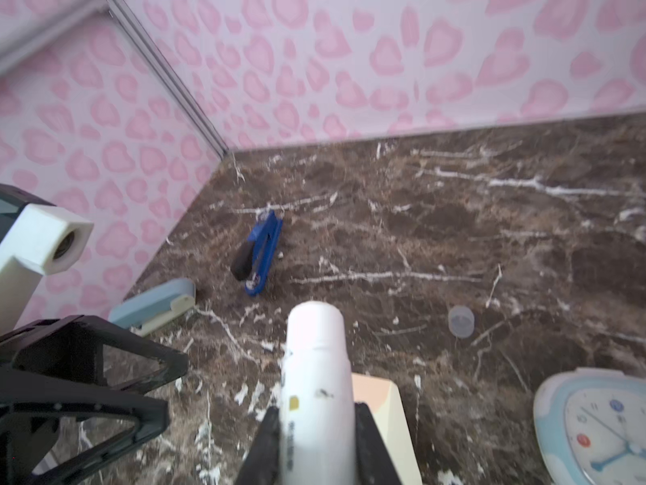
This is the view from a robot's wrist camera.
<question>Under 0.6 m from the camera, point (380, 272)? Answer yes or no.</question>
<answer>yes</answer>
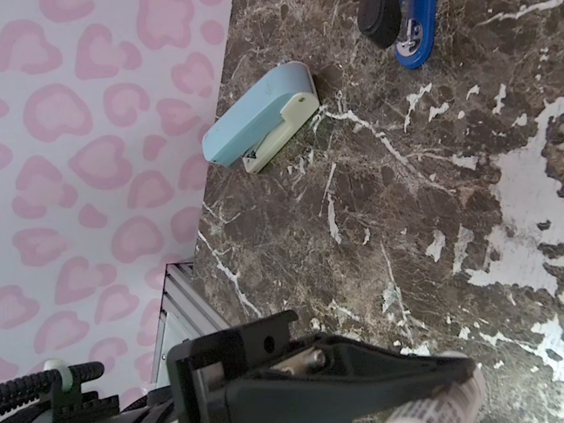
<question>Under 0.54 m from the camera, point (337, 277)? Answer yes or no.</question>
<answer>yes</answer>
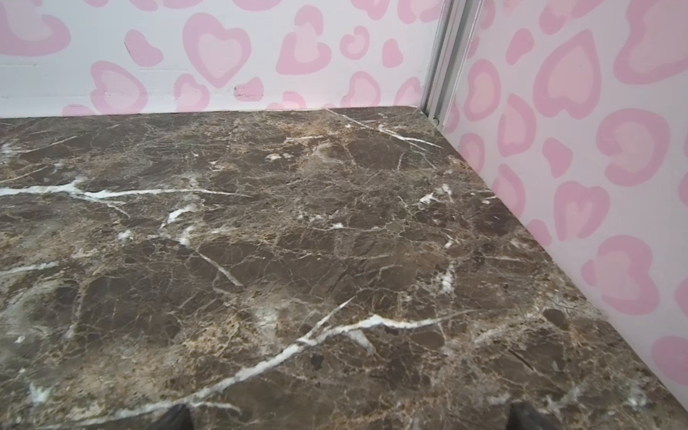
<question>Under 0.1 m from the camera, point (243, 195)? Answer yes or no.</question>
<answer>no</answer>
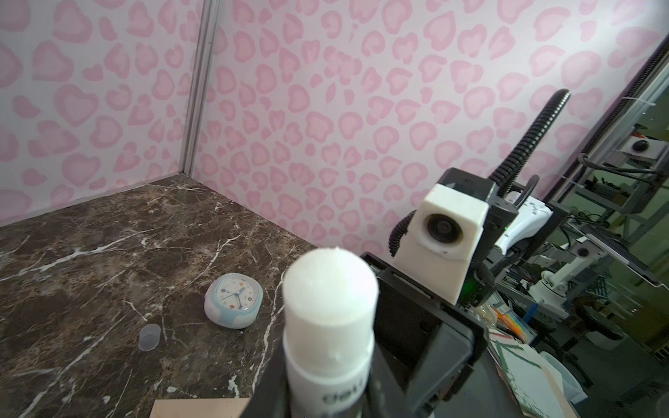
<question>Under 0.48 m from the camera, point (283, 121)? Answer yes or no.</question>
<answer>no</answer>
